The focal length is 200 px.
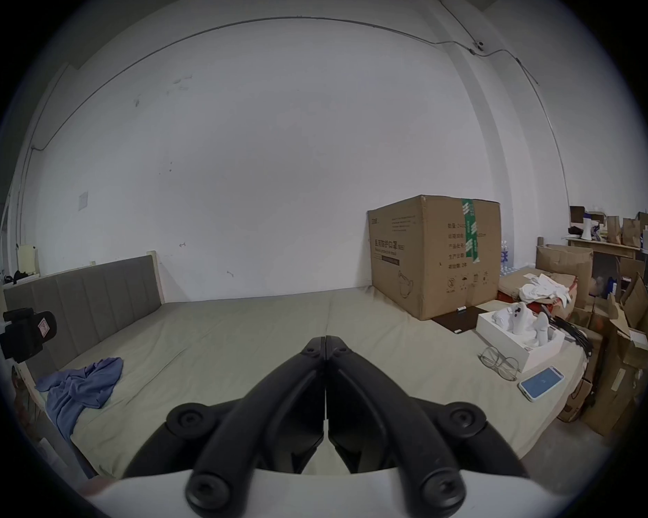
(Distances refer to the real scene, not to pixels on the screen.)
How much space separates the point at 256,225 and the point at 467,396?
49.18 inches

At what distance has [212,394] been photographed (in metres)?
0.360

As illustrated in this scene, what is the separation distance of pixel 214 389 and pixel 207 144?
1387 mm

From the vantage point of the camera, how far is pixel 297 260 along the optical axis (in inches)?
47.87

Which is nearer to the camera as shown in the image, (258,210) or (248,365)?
(248,365)

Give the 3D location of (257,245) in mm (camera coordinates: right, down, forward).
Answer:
(-410, -87, 1170)

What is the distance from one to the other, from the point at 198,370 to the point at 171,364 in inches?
4.77

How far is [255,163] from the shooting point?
110.1 cm

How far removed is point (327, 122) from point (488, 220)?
3.725ft

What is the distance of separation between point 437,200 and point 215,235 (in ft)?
4.034

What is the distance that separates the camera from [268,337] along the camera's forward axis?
673mm

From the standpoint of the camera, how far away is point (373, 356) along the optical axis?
521 mm

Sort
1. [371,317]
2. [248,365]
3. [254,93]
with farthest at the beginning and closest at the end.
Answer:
1. [254,93]
2. [371,317]
3. [248,365]

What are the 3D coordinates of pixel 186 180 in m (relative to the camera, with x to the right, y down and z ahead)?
(-0.932, -0.530, 1.043)

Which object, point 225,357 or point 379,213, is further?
point 379,213

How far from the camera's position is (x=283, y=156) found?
1119mm

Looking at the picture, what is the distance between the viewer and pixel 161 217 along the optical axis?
1.044 m

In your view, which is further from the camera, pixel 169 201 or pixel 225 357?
pixel 169 201

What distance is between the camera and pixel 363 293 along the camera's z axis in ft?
3.680

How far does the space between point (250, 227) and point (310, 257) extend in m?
0.419

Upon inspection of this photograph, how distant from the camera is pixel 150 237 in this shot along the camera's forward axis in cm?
104.6

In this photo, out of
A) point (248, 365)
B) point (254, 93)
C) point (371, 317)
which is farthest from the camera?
point (254, 93)

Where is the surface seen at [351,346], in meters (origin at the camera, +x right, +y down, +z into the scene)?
(0.087, 0.281, 0.584)
